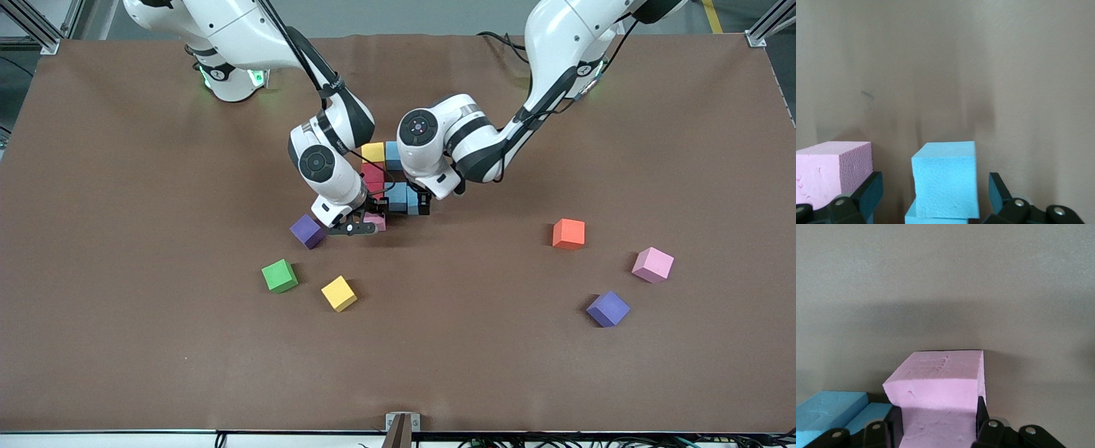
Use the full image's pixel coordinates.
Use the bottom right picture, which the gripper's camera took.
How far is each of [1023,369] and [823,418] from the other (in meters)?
0.181

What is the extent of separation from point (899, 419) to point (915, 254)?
5.16 inches

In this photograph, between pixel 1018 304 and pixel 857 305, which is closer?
pixel 1018 304

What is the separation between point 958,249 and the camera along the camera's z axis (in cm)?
16.5

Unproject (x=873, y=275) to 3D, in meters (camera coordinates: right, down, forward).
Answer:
(-0.066, -0.056, 0.188)

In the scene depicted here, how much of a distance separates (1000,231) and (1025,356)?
10.5cm

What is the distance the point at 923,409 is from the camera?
13.2cm

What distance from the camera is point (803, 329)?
22.3 centimetres

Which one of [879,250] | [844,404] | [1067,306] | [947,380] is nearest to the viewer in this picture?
[947,380]

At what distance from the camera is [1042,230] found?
0.148m

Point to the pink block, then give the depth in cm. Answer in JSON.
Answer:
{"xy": [936, 407], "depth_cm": 13.0}

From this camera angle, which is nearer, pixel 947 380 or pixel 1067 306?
pixel 947 380

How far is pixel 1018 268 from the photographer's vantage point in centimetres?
15.8

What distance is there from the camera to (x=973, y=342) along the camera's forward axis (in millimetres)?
181

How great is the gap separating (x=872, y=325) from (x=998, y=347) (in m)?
0.122

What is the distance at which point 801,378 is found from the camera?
0.788 feet

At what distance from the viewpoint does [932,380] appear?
12.6 cm

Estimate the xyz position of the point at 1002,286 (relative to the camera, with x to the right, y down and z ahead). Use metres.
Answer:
(0.046, -0.040, 0.164)
